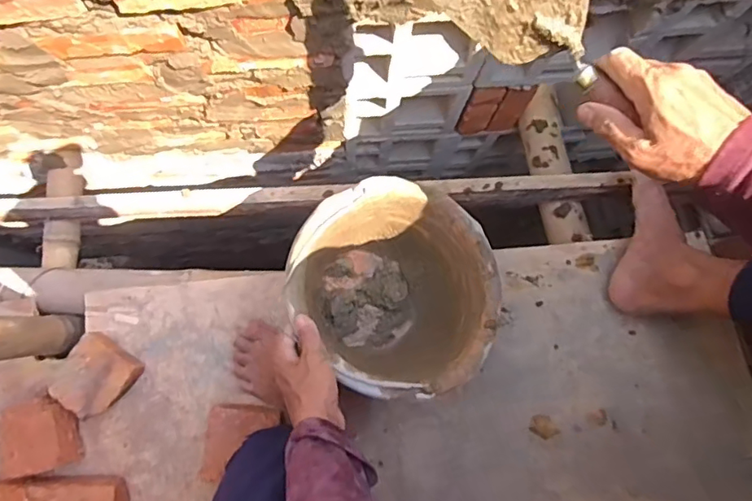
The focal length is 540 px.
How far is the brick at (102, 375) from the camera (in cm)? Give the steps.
Opposite edges: (114, 341), (64, 408)
Physical size: about 12.3 cm
Size in pixels = sqrt((114 - 64)^2 + (408 - 341)^2) = 84 px
Depth = focal length * physical size / size in pixels = 540 * 12.3 / 84 = 79.1 cm
